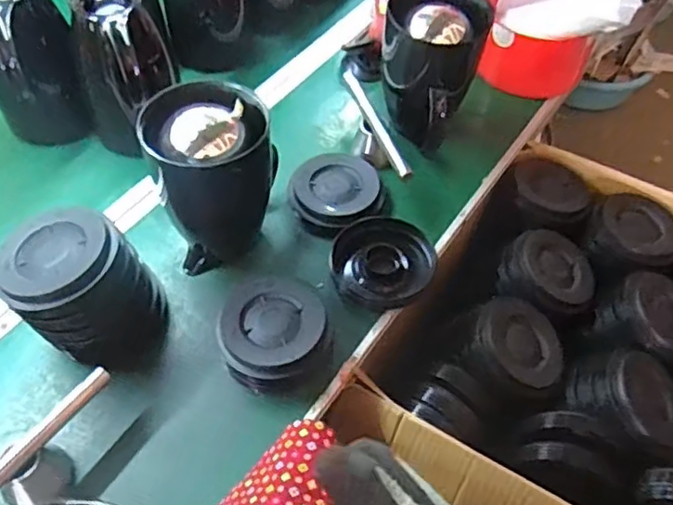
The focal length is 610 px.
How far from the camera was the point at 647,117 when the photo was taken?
206.7 cm

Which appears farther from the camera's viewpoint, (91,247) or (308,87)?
(308,87)

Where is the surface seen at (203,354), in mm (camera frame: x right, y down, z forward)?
(-143, 110, 658)

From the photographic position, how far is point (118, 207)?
0.772 m

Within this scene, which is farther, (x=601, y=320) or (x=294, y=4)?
(x=294, y=4)

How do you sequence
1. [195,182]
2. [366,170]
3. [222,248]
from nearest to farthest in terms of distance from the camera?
[195,182] < [222,248] < [366,170]

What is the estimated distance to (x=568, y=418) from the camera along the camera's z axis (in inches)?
27.40

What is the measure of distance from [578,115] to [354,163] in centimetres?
151.4

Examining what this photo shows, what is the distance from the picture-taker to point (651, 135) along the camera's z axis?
2060 mm

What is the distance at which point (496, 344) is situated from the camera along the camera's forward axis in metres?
0.708

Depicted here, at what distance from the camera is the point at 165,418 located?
24.31 inches

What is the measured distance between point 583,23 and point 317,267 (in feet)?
1.684

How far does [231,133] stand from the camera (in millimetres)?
641

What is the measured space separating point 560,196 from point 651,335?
0.221 meters

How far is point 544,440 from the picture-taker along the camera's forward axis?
0.683 m

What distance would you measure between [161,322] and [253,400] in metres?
0.136

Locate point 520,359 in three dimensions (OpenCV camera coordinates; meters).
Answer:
(0.217, 0.126, 0.719)

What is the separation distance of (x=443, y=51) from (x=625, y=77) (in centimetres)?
154.1

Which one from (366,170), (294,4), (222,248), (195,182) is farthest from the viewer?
(294,4)

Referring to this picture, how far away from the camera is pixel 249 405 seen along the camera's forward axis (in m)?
0.619

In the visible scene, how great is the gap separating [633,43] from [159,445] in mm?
1924

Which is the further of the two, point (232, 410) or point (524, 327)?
point (524, 327)

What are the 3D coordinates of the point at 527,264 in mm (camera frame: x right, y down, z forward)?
(248, 15, 790)
